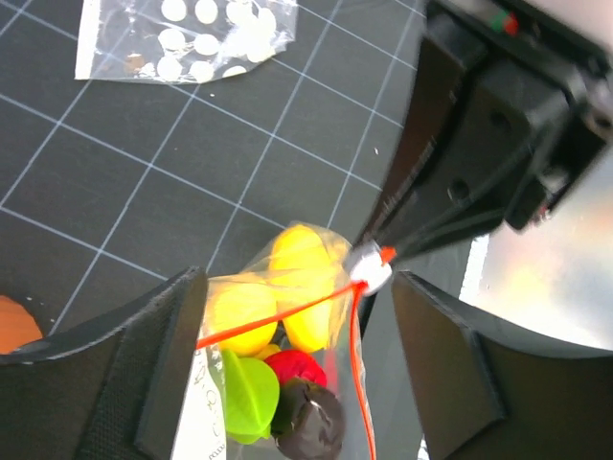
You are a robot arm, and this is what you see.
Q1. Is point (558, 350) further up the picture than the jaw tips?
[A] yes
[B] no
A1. B

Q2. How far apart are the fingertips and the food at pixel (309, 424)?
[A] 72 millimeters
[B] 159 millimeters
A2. B

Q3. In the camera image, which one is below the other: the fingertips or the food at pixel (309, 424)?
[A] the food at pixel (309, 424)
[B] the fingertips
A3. A

